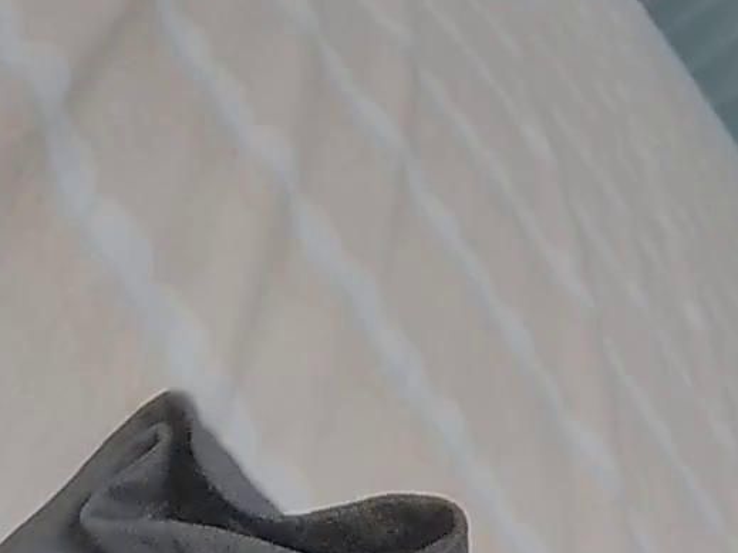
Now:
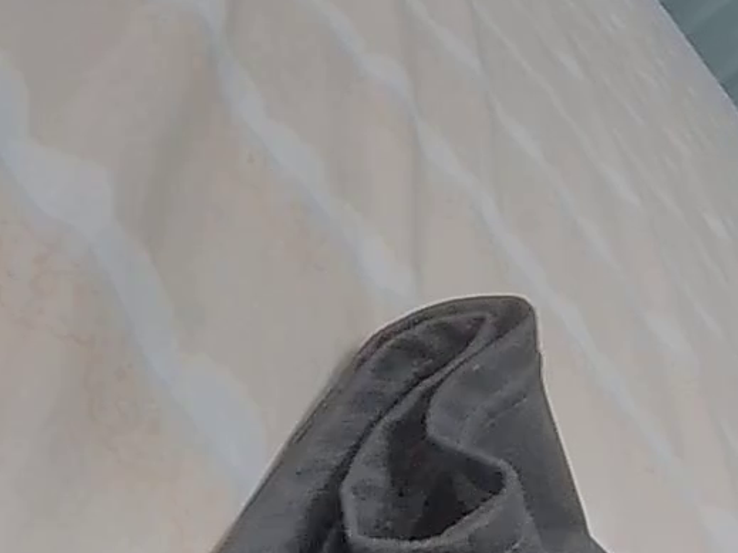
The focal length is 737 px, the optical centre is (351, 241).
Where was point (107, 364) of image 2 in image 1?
out of view
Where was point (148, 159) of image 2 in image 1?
out of view
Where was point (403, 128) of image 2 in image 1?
[270, 207]
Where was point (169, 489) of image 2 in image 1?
out of view
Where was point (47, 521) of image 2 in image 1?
out of view
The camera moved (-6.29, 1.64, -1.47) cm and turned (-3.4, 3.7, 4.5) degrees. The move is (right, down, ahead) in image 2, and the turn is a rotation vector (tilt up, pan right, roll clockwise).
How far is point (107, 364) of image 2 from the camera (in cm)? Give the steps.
In image 1: out of view, so can't triangulate
Estimated depth ≈ 13.5 cm
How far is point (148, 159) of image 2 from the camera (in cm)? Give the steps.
In image 1: out of view, so can't triangulate
Estimated depth ≈ 16.8 cm
